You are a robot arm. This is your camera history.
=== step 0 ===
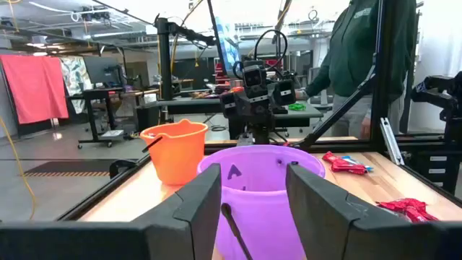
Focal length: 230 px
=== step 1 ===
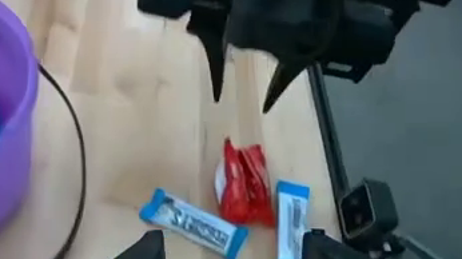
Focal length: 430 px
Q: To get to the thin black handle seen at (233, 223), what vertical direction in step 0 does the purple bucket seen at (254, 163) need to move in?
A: Down
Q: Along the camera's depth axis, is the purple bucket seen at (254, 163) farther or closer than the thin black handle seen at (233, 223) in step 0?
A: Farther
